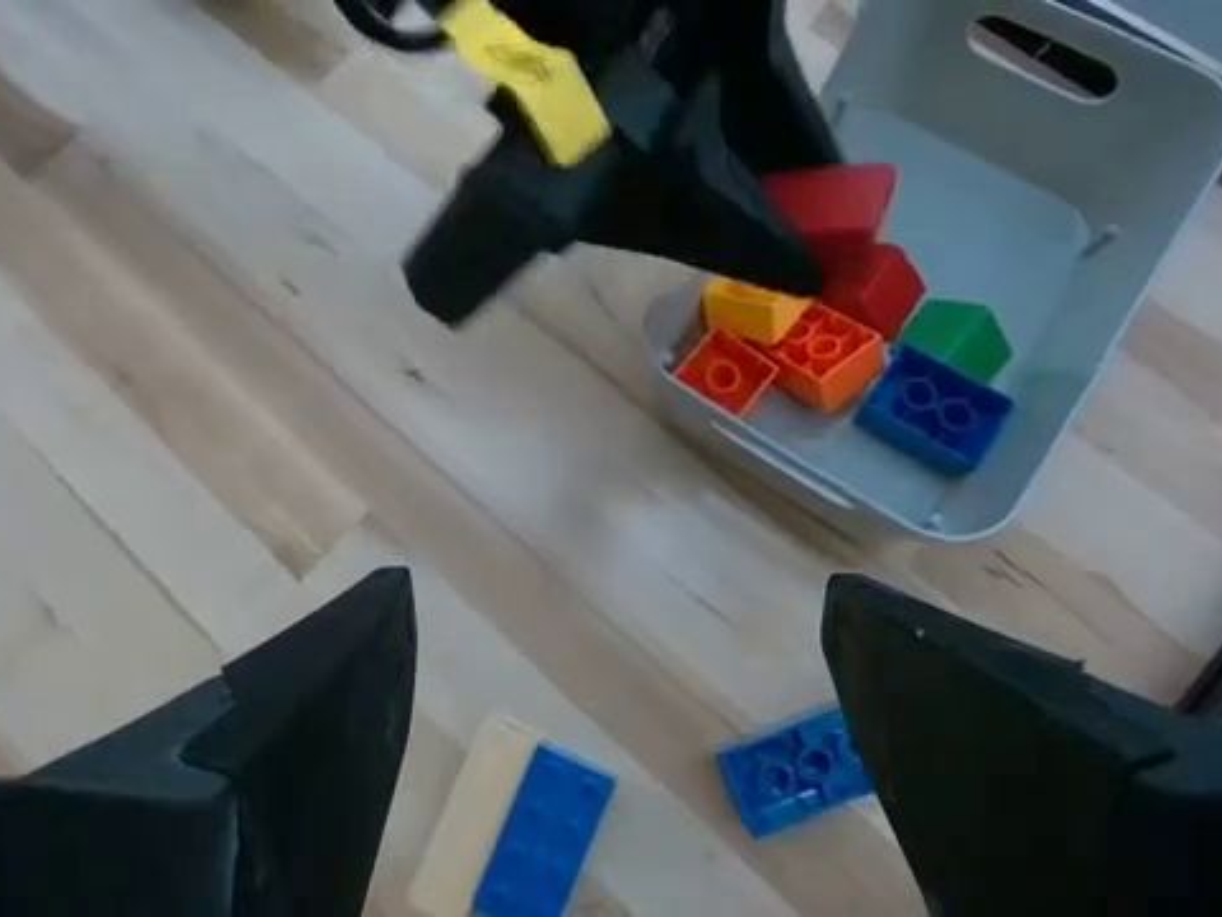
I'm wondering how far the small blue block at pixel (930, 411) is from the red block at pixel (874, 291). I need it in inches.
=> They're about 2.2 in apart.
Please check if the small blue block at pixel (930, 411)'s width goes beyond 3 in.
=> No.
